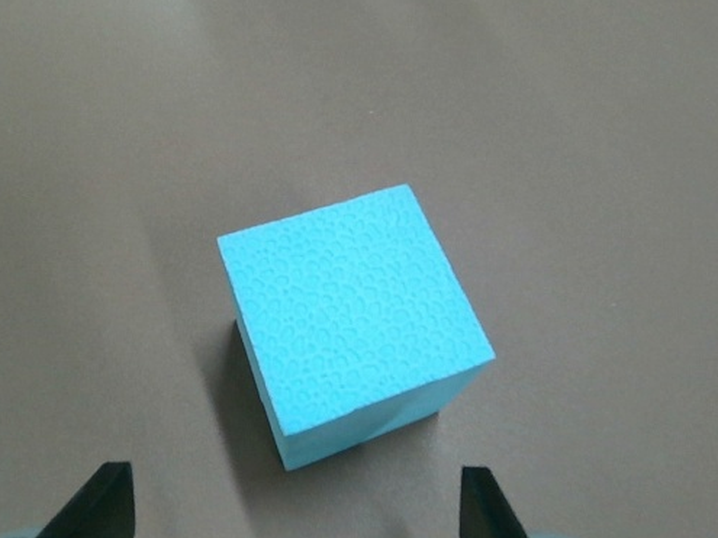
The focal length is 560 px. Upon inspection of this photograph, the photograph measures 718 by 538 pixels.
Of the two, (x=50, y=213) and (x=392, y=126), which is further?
(x=392, y=126)

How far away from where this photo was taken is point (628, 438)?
209 millimetres

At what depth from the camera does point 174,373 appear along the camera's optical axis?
0.648ft

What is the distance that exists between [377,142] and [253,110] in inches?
2.29

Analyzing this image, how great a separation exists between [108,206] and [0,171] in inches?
1.87

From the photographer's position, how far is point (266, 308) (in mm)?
148

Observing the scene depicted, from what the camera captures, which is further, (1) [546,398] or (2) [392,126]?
(2) [392,126]

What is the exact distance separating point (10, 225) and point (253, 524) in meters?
0.147

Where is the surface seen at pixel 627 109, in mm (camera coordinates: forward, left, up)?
(282, -133, 79)

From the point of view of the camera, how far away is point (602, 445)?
0.206 meters

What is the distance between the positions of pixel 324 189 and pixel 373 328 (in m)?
0.104

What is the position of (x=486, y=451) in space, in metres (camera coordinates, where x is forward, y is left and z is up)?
(0.200, -0.045, -0.065)

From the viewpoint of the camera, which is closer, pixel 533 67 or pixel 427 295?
pixel 427 295

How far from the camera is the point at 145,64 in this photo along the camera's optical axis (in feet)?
0.842

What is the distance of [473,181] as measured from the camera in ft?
0.824

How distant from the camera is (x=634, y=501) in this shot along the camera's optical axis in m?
0.199

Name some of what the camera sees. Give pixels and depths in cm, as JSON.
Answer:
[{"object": "block", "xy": [359, 324], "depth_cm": 15.0}]

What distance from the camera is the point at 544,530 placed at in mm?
191
